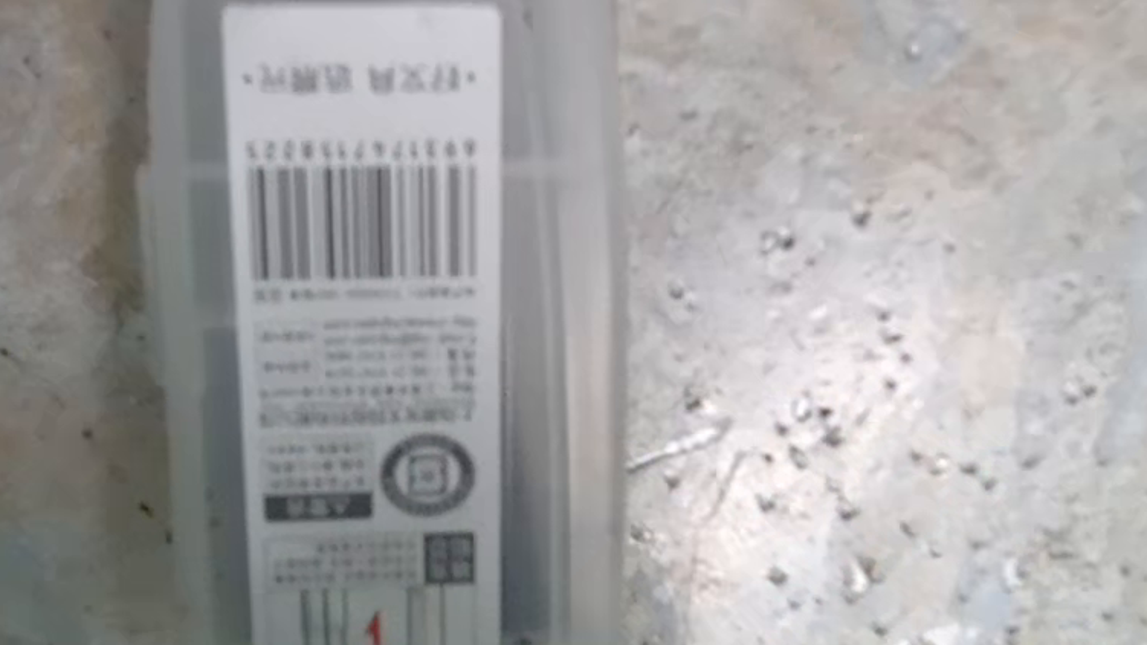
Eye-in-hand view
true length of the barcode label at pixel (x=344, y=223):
2.0 centimetres
